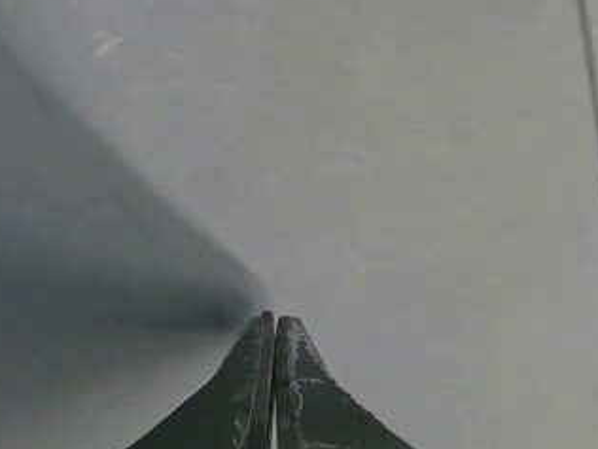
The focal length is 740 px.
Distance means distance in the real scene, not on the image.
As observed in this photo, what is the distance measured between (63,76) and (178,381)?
67 millimetres

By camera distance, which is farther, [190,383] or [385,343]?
[385,343]

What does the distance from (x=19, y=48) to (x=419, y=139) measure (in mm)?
79

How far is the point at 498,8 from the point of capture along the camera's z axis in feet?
0.48

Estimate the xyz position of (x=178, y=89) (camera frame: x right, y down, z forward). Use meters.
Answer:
(-0.020, -0.022, 0.121)

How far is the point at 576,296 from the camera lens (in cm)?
20.7

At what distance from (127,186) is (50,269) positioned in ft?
0.06

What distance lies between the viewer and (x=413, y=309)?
6.87 inches

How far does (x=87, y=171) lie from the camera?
0.394ft

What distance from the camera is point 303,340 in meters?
0.13

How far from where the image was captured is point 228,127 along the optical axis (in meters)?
0.13

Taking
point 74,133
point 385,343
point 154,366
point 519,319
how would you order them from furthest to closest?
1. point 519,319
2. point 385,343
3. point 154,366
4. point 74,133

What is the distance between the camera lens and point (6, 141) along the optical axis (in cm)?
11.1

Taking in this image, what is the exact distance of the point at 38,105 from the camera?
0.11 m

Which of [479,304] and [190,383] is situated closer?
[190,383]

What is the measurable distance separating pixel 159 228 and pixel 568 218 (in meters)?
0.11

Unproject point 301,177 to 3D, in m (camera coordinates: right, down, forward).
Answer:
(0.000, -0.009, 0.141)

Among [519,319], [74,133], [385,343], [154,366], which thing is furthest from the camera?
[519,319]

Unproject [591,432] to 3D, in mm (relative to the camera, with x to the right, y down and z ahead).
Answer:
(98, 70, 248)

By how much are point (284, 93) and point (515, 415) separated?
137 mm

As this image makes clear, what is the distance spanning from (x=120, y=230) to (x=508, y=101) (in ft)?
0.28

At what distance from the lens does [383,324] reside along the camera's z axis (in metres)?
0.17

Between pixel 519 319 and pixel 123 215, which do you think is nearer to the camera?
pixel 123 215
